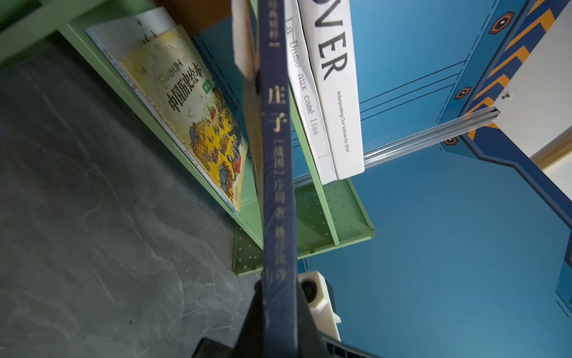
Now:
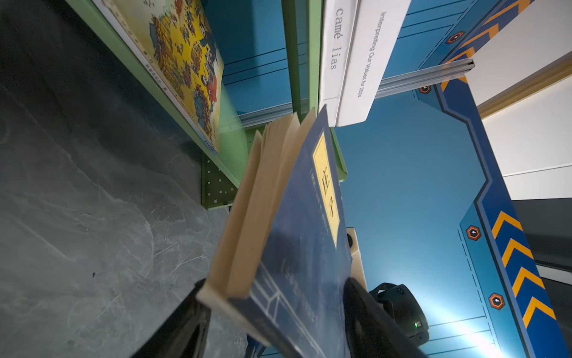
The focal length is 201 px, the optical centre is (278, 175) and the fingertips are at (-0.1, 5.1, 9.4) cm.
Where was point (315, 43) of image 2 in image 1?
[296, 119]
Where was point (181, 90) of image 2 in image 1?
[209, 165]
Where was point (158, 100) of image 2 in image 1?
[192, 173]
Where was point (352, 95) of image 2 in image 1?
[340, 151]
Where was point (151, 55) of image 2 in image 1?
[188, 144]
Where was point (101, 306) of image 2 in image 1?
[131, 355]
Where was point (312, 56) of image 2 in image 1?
[296, 128]
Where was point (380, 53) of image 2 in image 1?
[349, 117]
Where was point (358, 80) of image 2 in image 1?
[341, 139]
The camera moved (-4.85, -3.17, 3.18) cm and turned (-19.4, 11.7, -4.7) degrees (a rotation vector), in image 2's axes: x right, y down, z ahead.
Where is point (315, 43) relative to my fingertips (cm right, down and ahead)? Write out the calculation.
Match in image 1: (296, 119)
Lens distortion: small
Corrected for the turn = (296, 119) rotated by (19.4, -11.7, 4.7) degrees = (262, 35)
Parallax in x = 262 - 315 = -53 px
Pixels from centre = 262 - 278 = -16 px
Depth = (focal length × move right - pixels from centre × move ahead) / parallax = (201 × (-4.85) - (-16) × 3.18) / (-53) = (-974.85 - (-50.88)) / (-53) = -923.97 / (-53) = 17.4 cm
Right of the camera ≈ 3.2 cm
Down from the camera ≈ -10.7 cm
Offset = (right, down, depth) - fingertips = (3.2, -10.7, 17.4) - (-0.1, 5.1, 9.4) = (3.3, -15.8, 8.0) cm
Between the fingers? no
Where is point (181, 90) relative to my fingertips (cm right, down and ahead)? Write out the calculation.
Match in image 1: (209, 165)
Lens distortion: small
Corrected for the turn = (209, 165) rotated by (19.4, -11.7, 4.7) degrees = (154, 79)
Parallax in x = 154 - 181 = -27 px
Pixels from centre = 154 - 278 = -124 px
Depth = (focal length × move right - pixels from centre × move ahead) / parallax = (201 × (-4.85) - (-124) × 3.18) / (-27) = (-974.85 - (-394.32)) / (-27) = -580.53 / (-27) = 21.5 cm
Right of the camera ≈ -10.4 cm
Down from the camera ≈ -8.5 cm
Offset = (right, down, depth) - fingertips = (-10.4, -8.5, 21.5) - (-0.1, 5.1, 9.4) = (-10.3, -13.6, 12.1) cm
Between the fingers? no
